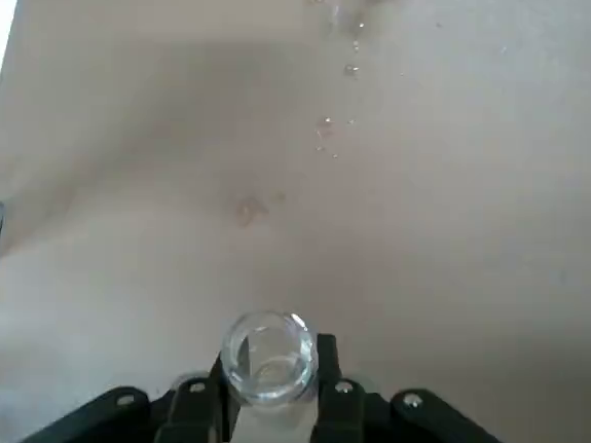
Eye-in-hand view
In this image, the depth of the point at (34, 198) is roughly 391 mm.
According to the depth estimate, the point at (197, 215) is 360 mm from the camera.
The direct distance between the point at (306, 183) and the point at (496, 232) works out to 161 mm.
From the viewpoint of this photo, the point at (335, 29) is 369 mm away.
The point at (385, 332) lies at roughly 316 mm from the camera.
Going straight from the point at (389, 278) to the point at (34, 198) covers 344 mm.
